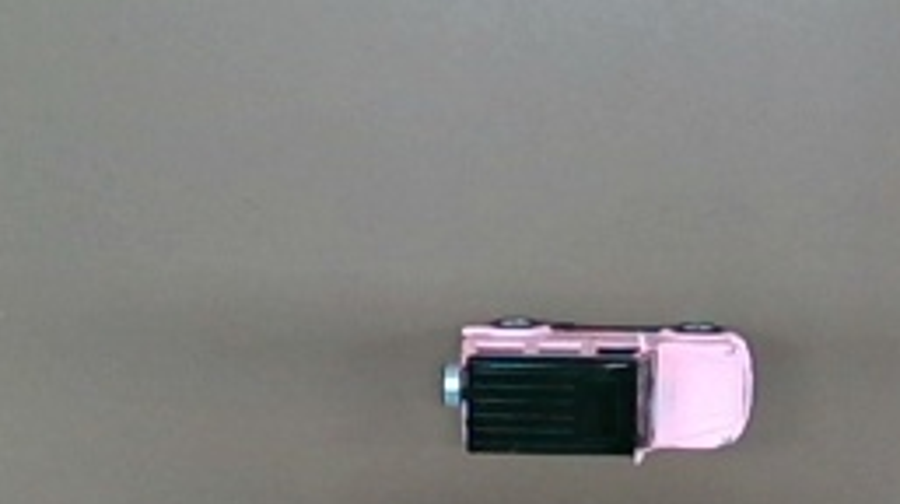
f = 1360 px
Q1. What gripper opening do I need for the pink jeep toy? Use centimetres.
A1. Around 5.4cm across.

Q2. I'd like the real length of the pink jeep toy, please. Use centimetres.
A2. About 13.0cm.

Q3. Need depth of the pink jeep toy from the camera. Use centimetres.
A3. The depth is 55.8cm.

